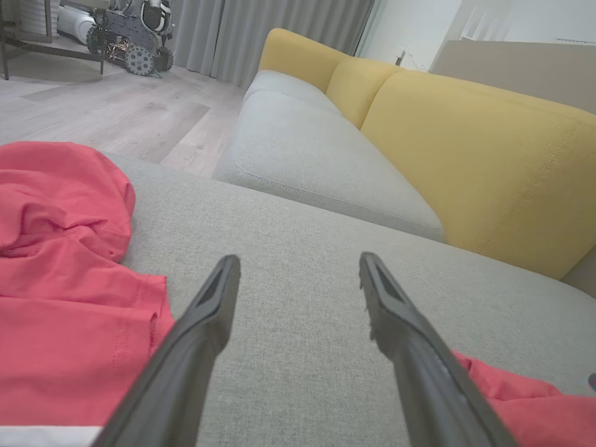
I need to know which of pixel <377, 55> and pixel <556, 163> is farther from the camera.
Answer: Pixel <377, 55>
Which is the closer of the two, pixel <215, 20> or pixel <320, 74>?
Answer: Pixel <320, 74>
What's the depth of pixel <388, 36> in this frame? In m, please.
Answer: 2.48 meters
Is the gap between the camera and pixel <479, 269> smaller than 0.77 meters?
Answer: Yes
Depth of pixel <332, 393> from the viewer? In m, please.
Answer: 0.21 meters
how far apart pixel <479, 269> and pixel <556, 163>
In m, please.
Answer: 0.33 meters
